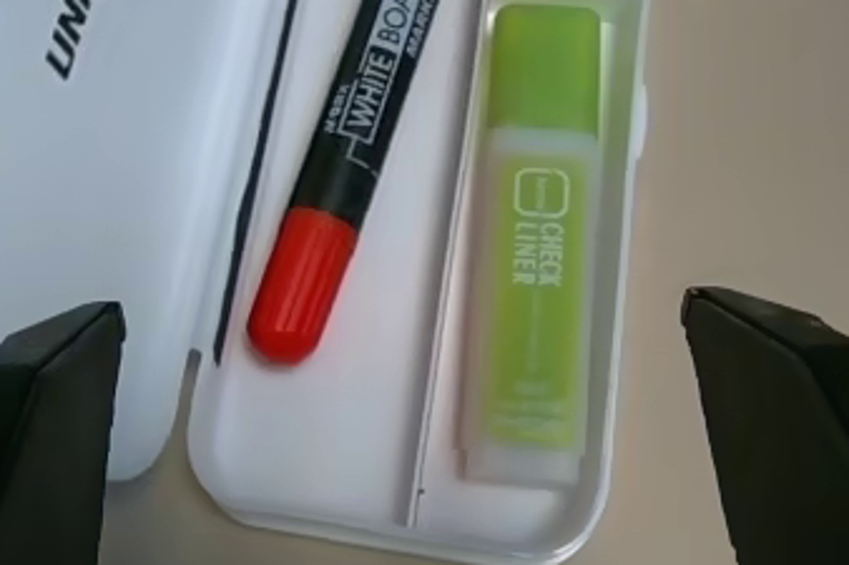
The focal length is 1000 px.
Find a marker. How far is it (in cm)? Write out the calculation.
Position in the image: (337, 179)
Endpoints: (325, 111), (392, 135)
Apparent size = sqrt((392 - 325)^2 + (135 - 111)^2) = 71 px
Real size: about 1.6 cm
Depth = focal length * real size / apparent size = 1000 * 1.6 / 71 = 22.5 cm
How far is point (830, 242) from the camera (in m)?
0.225
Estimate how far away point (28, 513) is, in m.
0.088
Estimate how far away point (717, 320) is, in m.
0.116
